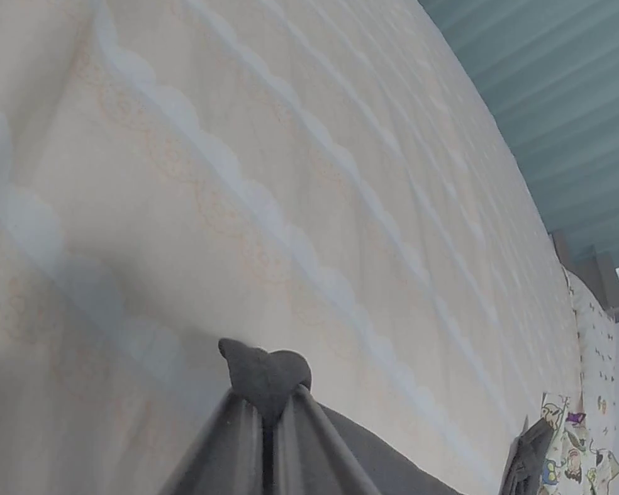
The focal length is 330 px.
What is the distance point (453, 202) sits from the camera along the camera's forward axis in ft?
1.113

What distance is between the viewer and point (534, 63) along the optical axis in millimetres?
1045

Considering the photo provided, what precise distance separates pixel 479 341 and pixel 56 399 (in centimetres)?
32.9

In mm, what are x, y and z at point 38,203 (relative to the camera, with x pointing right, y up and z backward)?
(-84, 13, -80)

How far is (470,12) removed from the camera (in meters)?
1.010

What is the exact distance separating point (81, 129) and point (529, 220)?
975 mm

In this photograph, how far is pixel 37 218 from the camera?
0.080m

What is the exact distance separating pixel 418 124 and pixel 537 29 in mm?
1190

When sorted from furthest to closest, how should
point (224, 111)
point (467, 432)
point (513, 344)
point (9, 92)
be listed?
point (513, 344) > point (467, 432) > point (224, 111) > point (9, 92)

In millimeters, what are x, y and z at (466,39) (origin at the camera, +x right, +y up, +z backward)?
(644, 798, -1089)

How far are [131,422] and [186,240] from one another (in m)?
0.066

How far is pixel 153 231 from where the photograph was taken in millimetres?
108

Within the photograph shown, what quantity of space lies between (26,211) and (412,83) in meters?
0.423

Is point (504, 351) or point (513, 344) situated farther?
point (513, 344)

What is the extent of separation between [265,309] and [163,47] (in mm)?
132

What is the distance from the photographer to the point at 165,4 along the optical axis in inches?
5.36

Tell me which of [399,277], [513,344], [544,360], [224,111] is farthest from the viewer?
[544,360]

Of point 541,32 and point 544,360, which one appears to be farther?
point 541,32

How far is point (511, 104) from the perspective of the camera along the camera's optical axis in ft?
3.926

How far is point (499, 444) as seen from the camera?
299mm

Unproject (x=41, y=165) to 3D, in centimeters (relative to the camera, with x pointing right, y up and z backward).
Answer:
(-8.7, 2.6, -8.2)

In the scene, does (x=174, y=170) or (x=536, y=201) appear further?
(x=536, y=201)

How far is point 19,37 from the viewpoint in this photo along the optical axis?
0.259ft
